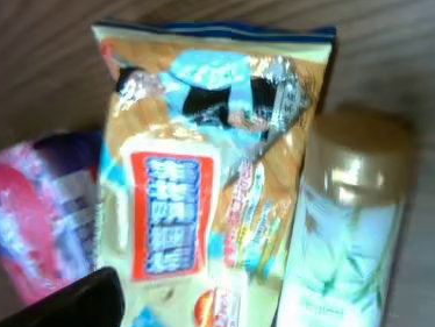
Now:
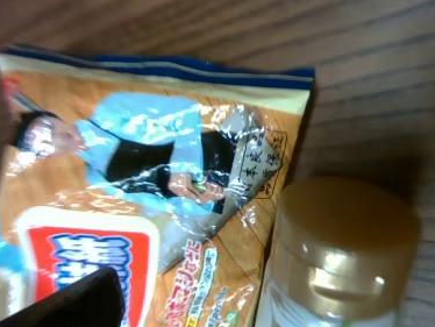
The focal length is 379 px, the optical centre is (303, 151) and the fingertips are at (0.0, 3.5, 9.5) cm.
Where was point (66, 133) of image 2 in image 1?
[152, 82]
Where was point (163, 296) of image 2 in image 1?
[224, 206]
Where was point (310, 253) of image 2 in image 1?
[331, 157]
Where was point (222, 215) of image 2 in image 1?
[267, 143]
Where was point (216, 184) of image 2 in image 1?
[263, 119]
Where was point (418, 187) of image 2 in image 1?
[417, 118]
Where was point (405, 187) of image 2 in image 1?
[407, 118]
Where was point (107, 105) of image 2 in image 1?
[180, 60]
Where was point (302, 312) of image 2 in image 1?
[327, 204]
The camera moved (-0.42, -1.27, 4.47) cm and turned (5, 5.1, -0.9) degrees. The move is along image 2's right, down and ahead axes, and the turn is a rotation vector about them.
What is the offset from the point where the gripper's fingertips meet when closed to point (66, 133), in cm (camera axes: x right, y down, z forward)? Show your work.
Match in image 1: (152, 82)
Lens distortion: small
Corrected for the turn = (152, 82) rotated by (-5, -5.1, 0.9) degrees = (114, 111)
Shift in x = 114 - 66 = 48 px
Pixels from centre = 114 - 303 = -189 px
Depth = (focal length * move right - pixels from centre * move ahead) / shift = (379 * (-0.42) - (-189) * 4.47) / 48 = (-159.18 - (-844.83)) / 48 = 685.65 / 48 = 14.3 cm
Right of the camera = (x - centre x) * depth / focal length = (66 - 303) * 14.3 / 379 = -8.9 cm
Down from the camera = (y - centre y) * depth / focal length = (133 - 151) * 14.3 / 379 = -0.7 cm
From the fingertips = (right, down, depth) - fingertips = (-8.9, -0.7, 14.3) - (0.0, 3.5, 9.5) = (-8.9, -4.2, 4.8) cm
Between the fingers? no
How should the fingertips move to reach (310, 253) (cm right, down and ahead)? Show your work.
Match in image 1: (331, 157)
Lens distortion: small
Corrected for the turn = (331, 157) rotated by (-5, -5.1, 0.9) degrees = (297, 190)
Shift in y = 190 - 253 = -63 px
Pixels from centre = 190 - 151 = 39 px
Depth = (focal length * move down - pixels from centre * move ahead) / shift = (379 * (-1.27) - 39 * 4.47) / (-63) = (-481.33 - 174.33) / (-63) = -655.66 / (-63) = 10.4 cm
Right of the camera = (x - centre x) * depth / focal length = (310 - 303) * 10.4 / 379 = 0.2 cm
Down from the camera = (y - centre y) * depth / focal length = (253 - 151) * 10.4 / 379 = 2.8 cm
From the fingertips = (right, down, depth) - fingertips = (0.2, 2.8, 10.4) - (0.0, 3.5, 9.5) = (0.2, -0.7, 0.9) cm
Between the fingers? maybe
